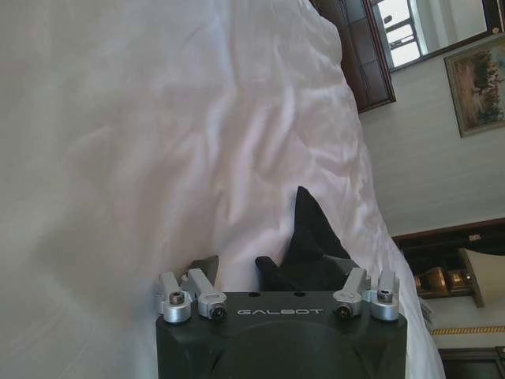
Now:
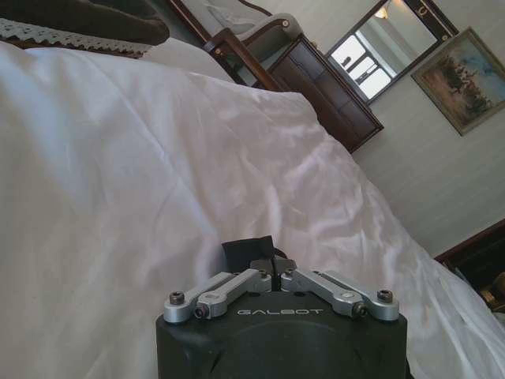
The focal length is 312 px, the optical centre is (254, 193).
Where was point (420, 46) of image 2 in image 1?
[464, 32]
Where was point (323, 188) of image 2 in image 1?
[330, 122]
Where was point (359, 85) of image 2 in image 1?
[390, 49]
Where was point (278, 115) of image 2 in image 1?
[312, 32]
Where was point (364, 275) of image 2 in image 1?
[340, 212]
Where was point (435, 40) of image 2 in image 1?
[484, 30]
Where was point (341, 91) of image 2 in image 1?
[371, 48]
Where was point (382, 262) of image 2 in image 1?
[355, 211]
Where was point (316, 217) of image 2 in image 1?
[316, 143]
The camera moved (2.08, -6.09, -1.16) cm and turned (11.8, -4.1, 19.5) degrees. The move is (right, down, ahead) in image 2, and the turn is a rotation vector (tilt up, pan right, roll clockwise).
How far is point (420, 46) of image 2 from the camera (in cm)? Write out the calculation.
Match in image 1: (464, 32)
Lens distortion: small
With the camera's turn undone = (464, 32) rotated by (-11.8, 4.1, -19.5) degrees = (421, 42)
Shift in y = 42 - 46 = -4 px, too small to triangulate
Depth ~ 293.8 cm
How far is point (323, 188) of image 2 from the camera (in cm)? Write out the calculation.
Match in image 1: (330, 122)
Lens distortion: small
With the camera's turn undone = (330, 122) rotated by (-11.8, 4.1, -19.5) degrees = (334, 161)
Shift in y = 161 - 188 = -27 px
Pixels from centre = 161 - 193 = -32 px
Depth = (focal length * move down - pixels from centre * move ahead) / shift = (312 * (-6.09) - (-32) * (-1.16)) / (-27) = (-1900.08 - 37.12) / (-27) = -1937.2 / (-27) = 71.7 cm
